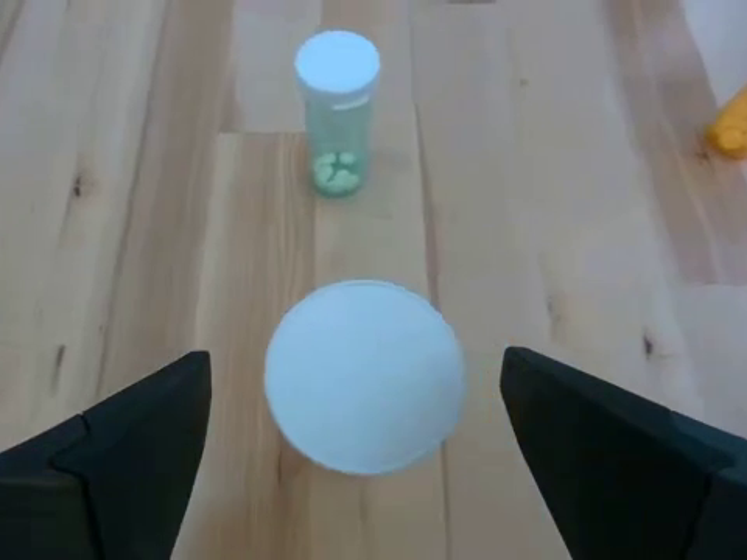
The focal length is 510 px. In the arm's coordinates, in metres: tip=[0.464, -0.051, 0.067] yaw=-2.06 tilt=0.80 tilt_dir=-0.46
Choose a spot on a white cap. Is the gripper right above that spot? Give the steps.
White cap: pixel (363, 374)
Spot straight below the gripper: (355, 378)
Error right in the picture ≈ 0.002 m
Error up in the picture ≈ 0.001 m
Picture right, in the arm's axes = (cos(yaw), sin(yaw)) = (cos(-2.06), sin(-2.06)) = (-0.470, -0.883)
Picture up, in the arm's axes = (-sin(yaw), cos(yaw)) = (0.883, -0.470)
Move = error right × picture right + error up × picture up = 0.002 × (-0.470, -0.883) + 0.001 × (0.883, -0.470) = (0.000, -0.002) m
Target = tip + move = (0.464, -0.051) + (0.000, -0.002) = (0.464, -0.053) m
Distance to move = √(0.000² + (-0.002)²) = 0.002 m
Lined up (within 0.02 m)? 0.002 < 0.02, so yes
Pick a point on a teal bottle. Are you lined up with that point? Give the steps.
Teal bottle: pixel (336, 112)
Spot straight below the gripper: (355, 378)
Error right in the picture ≈ -0.002 m
Error up in the picture ≈ 0.091 m
Picture right, in the arm's axes = (cos(yaw), sin(yaw)) = (cos(-2.06), sin(-2.06)) = (-0.470, -0.883)
Picture up, in the arm's axes = (-sin(yaw), cos(yaw)) = (0.883, -0.470)
Move = error right × picture right + error up × picture up = -0.002 × (-0.470, -0.883) + 0.091 × (0.883, -0.470) = (0.081, -0.041) m
Target = tip + move = (0.464, -0.051) + (0.081, -0.041) = (0.545, -0.092) m
Distance to move = √(0.081² + (-0.041)²) = 0.091 m
Lined up (within 0.02 m)? 0.091 ≥ 0.02, so no
